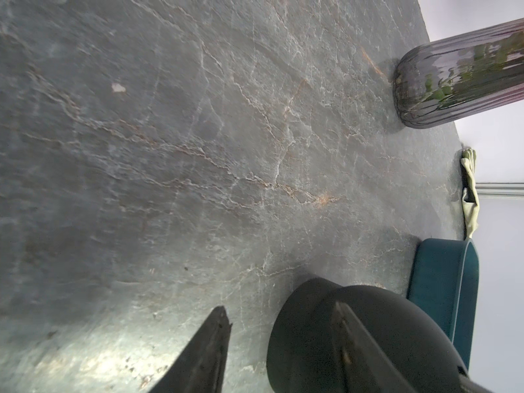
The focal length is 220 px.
Q1. How far laterally do the gripper fingers have to travel to be aligned with the dark vase at (480, 70)? I need it in cm.
A1. right by 22.7 cm

Q2. Which direction, up or down in its own view, must the hand go to point right at the dark vase at (480, 70)?
A2. up

Q3. How far must the jaws travel forward to reach the level of the dark vase at (480, 70)? I need it in cm.
A3. 21.5 cm

